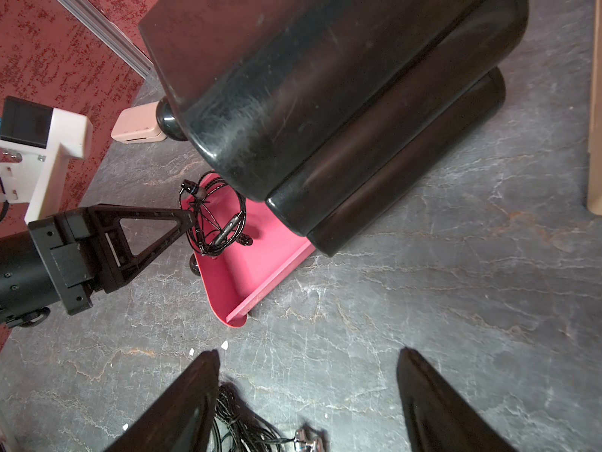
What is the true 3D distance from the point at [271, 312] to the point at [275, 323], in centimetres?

Looks like 1.2 cm.

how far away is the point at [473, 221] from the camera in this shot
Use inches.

Roughly 8.5 in from the viewpoint.

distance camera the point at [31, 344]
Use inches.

It's about 18.0 in away.

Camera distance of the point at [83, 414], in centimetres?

I'd estimate 34.2 cm.

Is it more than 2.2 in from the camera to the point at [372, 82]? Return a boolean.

True

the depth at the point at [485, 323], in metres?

I'd say 0.190 m.

